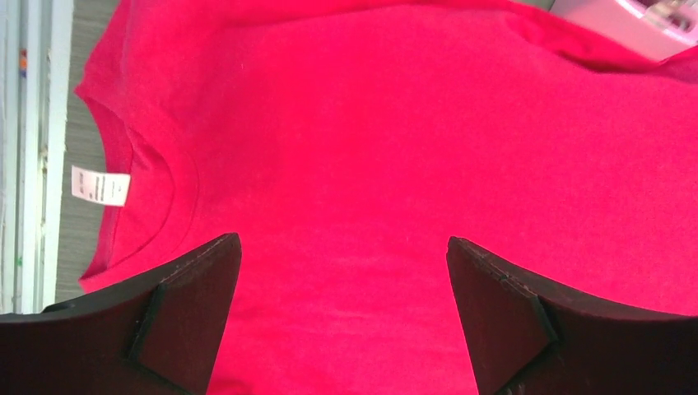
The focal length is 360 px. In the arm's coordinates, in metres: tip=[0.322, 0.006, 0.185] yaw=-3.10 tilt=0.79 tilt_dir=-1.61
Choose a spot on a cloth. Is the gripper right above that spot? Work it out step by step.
Cloth: pixel (350, 129)
Going straight down, the gripper lands at: (329, 204)
Gap right in the image ≈ 0.019 m
Gap up in the image ≈ 0.064 m
Image right, in the arm's axes = (cos(yaw), sin(yaw)) = (cos(-3.10), sin(-3.10)) = (-0.999, -0.042)
Image up, in the arm's axes = (-sin(yaw), cos(yaw)) = (0.042, -0.999)
Move = gap right · image right + gap up · image up = 0.019 · (-0.999, -0.042) + 0.064 · (0.042, -0.999) = (-0.016, -0.065) m
New position = tip + move = (0.322, 0.006) + (-0.016, -0.065) = (0.306, -0.059) m
Distance to move = √((-0.016)² + (-0.065)²) = 0.067 m
Lined up (within 0.02 m)? 0.067 ≥ 0.02, so no
